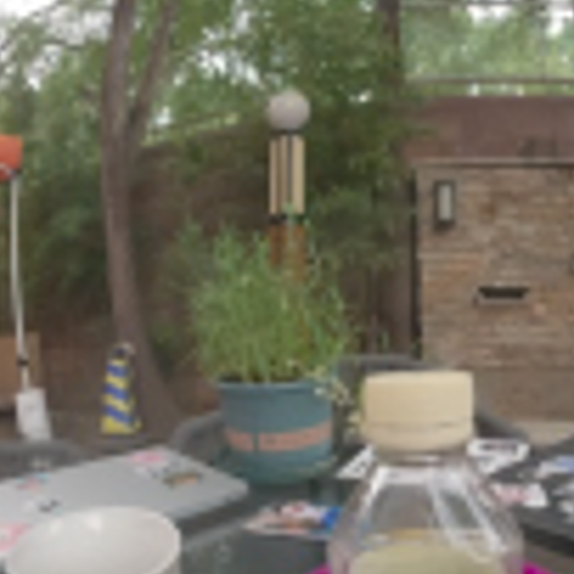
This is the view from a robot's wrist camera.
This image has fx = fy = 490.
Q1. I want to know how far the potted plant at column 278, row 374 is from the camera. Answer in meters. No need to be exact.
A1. 0.49 meters

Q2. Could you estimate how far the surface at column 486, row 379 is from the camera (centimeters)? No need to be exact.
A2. 305 centimeters

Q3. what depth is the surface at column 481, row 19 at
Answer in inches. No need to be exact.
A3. 121 inches

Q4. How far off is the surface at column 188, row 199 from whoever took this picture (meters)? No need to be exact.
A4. 3.52 meters

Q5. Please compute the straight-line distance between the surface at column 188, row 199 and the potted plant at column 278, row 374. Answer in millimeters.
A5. 3196 millimeters

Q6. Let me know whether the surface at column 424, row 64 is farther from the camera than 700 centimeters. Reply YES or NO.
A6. NO

